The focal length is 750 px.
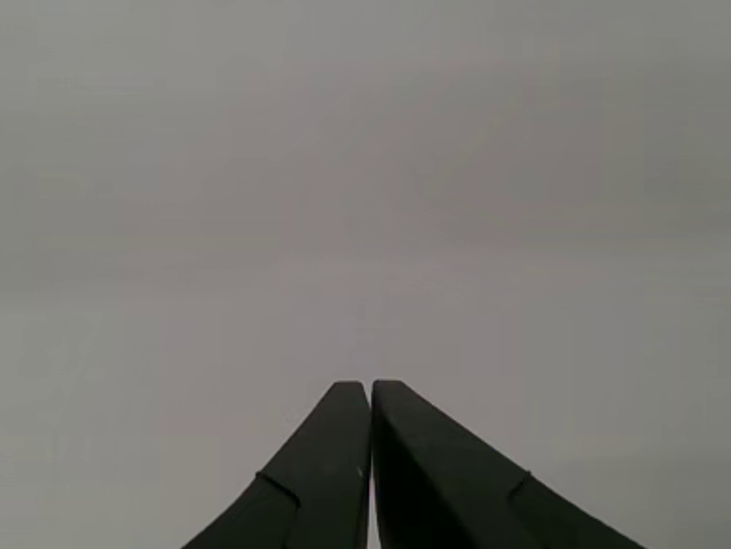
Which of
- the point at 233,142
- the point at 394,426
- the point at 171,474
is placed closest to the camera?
the point at 394,426

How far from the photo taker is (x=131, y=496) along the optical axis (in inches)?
10.03

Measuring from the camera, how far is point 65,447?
0.259m

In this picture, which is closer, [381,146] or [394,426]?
[394,426]

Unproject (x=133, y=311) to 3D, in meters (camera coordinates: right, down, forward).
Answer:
(-0.090, 0.014, 0.281)

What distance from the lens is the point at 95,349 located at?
0.274 m

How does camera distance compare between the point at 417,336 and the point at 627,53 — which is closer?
the point at 417,336

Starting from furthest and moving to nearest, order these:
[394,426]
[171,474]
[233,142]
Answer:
[233,142] > [171,474] > [394,426]

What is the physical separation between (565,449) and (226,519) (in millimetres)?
237

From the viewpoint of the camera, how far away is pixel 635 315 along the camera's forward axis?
0.999 feet

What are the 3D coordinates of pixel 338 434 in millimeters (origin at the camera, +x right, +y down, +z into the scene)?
(-3, 18, 83)

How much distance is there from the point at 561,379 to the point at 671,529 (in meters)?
0.064

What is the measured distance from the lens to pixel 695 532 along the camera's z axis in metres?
0.273

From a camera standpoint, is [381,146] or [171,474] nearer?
[171,474]

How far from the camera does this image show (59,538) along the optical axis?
247 mm

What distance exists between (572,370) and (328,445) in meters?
0.229

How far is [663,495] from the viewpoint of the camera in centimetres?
27.7

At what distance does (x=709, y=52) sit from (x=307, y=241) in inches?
8.31

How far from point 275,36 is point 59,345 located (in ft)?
0.560

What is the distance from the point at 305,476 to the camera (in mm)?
72

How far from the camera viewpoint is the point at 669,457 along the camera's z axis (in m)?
0.283

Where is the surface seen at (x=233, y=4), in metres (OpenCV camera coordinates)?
(-0.063, -0.127, 0.348)

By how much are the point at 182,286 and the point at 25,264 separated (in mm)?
64
